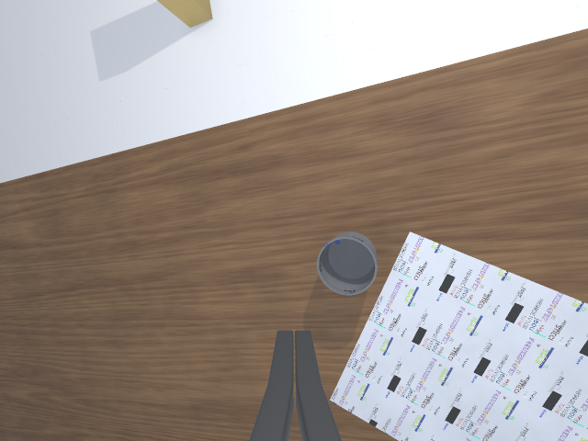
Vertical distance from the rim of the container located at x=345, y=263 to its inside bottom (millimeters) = 40
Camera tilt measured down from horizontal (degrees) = 71
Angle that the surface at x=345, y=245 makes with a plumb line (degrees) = 90
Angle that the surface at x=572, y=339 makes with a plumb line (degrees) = 90
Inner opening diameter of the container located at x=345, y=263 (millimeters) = 50
